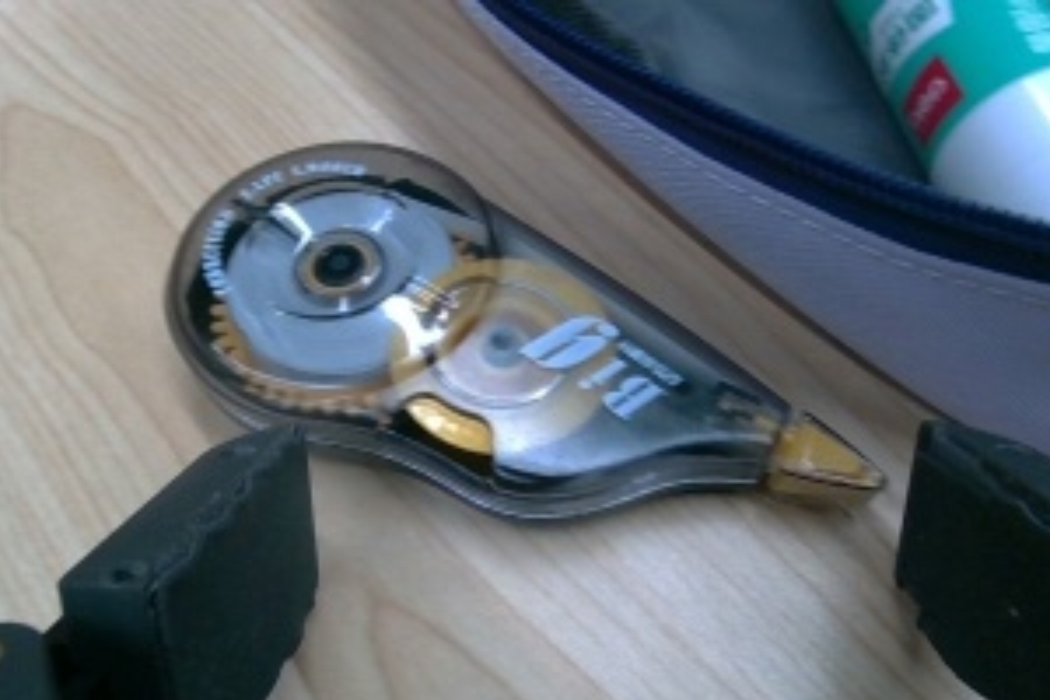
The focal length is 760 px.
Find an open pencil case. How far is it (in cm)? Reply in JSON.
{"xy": [925, 330], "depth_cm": 9.6}
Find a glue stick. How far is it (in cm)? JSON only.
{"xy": [1030, 106], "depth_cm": 10.0}
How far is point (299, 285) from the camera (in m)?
0.107
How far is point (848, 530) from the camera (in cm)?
10.4
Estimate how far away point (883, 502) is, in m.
0.106
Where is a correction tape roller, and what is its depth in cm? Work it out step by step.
Pixel: (488, 376)
Endpoints: (187, 234), (876, 489)
Span in pixels = √((876 − 187)² + (489 − 234)²) = 735 px
Real span ≈ 10.4 cm
Depth = focal length × real span / span in pixels = 760 × 10.4 / 735 = 10.8 cm
